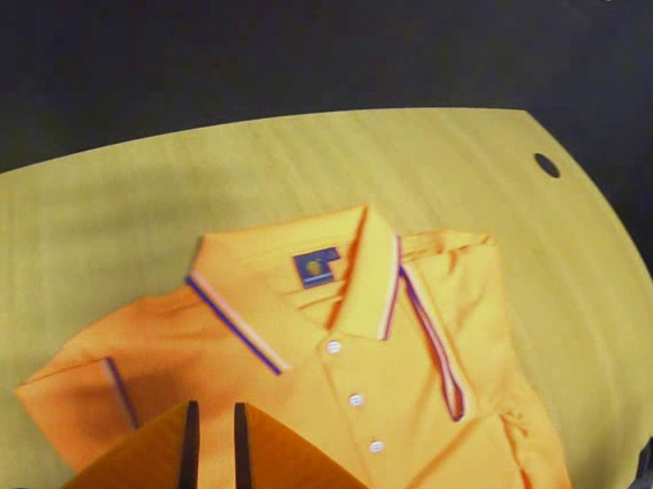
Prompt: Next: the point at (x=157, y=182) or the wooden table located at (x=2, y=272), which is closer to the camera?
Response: The wooden table located at (x=2, y=272)

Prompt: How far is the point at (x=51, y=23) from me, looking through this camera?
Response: 171 mm

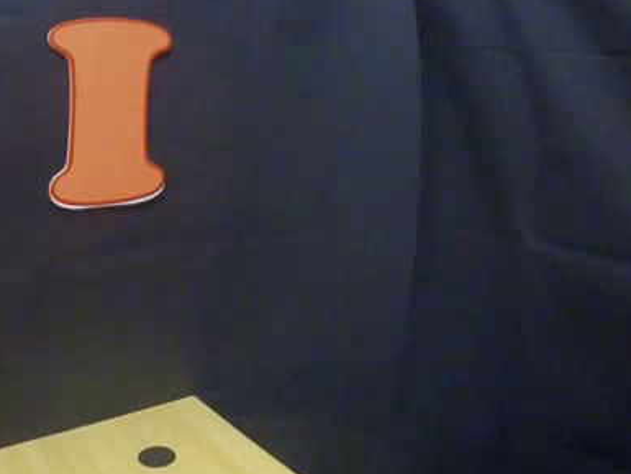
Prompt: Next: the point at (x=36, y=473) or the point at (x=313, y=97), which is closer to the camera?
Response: The point at (x=36, y=473)

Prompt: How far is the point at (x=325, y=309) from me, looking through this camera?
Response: 884 mm

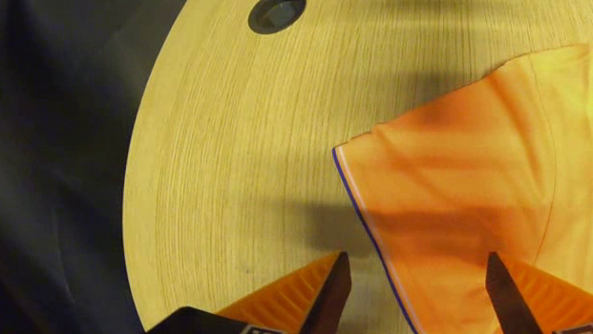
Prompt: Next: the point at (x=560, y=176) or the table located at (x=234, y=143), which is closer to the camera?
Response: The point at (x=560, y=176)

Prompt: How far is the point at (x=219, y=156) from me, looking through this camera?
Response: 247 mm

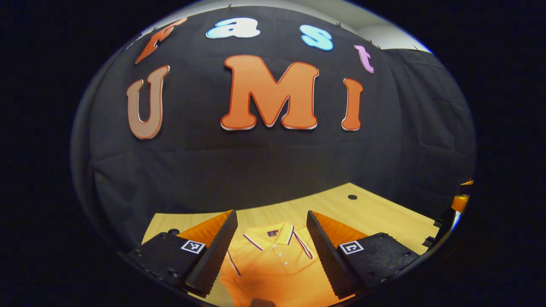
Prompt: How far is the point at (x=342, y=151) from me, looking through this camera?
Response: 695 mm

